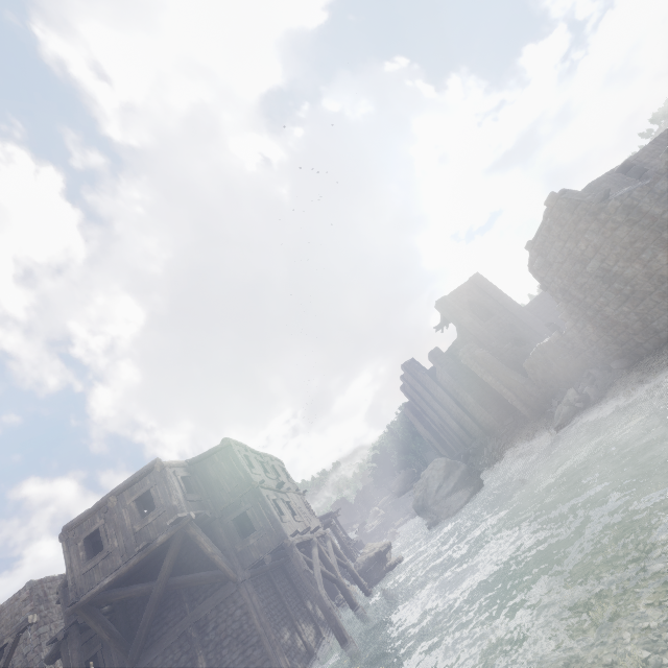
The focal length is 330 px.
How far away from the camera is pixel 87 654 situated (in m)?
15.5

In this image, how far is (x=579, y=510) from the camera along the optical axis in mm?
9594

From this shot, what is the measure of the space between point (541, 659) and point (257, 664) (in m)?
11.4

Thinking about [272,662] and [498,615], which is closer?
[498,615]

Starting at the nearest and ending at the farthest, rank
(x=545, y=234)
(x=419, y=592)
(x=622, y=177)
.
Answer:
(x=419, y=592) → (x=545, y=234) → (x=622, y=177)

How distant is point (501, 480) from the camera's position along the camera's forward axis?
69.6 ft

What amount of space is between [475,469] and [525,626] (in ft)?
90.5

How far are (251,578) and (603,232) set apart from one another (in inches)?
803

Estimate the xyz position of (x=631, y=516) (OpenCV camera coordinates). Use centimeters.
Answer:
(658, 402, 738)

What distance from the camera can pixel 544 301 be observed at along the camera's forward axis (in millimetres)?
34156

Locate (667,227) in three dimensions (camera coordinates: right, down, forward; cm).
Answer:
(1167, -374, 1169)

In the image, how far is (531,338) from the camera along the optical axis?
1277 inches

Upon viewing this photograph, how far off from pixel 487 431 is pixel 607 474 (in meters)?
25.0

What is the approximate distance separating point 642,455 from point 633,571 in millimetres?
5254

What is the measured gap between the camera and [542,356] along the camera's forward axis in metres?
20.4

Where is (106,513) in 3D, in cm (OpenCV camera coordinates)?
(-945, 745, 1390)

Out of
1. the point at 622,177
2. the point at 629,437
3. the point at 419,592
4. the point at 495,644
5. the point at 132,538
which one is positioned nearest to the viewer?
the point at 495,644

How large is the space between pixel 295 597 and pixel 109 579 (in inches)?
347

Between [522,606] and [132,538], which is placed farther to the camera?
[132,538]

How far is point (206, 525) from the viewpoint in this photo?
1468 centimetres

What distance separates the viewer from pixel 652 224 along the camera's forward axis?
39.4 feet

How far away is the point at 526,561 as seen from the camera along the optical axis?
9.37 m

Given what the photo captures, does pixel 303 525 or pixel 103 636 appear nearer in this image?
pixel 103 636
